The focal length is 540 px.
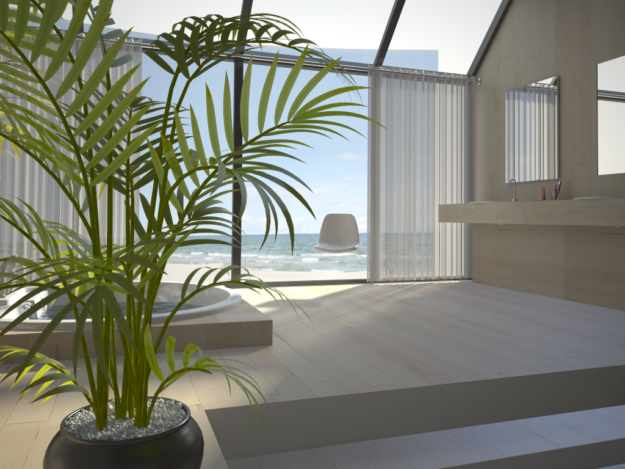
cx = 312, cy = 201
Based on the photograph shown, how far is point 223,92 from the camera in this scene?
15124 mm

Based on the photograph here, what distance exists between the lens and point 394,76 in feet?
17.4

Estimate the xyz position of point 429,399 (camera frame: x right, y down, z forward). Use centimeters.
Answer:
(45, 75, 205)

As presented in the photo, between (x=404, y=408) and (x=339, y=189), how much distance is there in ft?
44.6

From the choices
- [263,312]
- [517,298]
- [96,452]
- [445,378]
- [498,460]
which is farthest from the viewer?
[517,298]

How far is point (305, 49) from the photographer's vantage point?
0.96 meters

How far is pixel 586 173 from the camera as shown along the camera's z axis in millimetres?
4272

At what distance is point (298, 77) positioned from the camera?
611 inches

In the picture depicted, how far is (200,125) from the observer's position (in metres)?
14.9

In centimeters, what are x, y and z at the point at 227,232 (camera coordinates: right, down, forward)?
(-237, 84, 1506)

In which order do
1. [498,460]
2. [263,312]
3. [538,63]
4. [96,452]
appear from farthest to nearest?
[538,63] → [263,312] → [498,460] → [96,452]

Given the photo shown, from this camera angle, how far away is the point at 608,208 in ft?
11.3

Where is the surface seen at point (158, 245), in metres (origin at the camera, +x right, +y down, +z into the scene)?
(-0.27, 0.08, 0.96)

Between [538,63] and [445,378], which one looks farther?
[538,63]

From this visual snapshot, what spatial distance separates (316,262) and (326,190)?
2.10 meters

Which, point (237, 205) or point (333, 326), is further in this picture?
point (237, 205)

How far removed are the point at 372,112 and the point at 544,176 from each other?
1.65 m

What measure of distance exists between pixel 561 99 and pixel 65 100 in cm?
407

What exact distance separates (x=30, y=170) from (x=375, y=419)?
3494 mm

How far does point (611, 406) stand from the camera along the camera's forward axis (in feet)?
7.67

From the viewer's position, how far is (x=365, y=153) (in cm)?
1561

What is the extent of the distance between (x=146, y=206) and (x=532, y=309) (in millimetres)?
3294

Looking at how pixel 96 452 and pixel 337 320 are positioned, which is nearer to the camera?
pixel 96 452
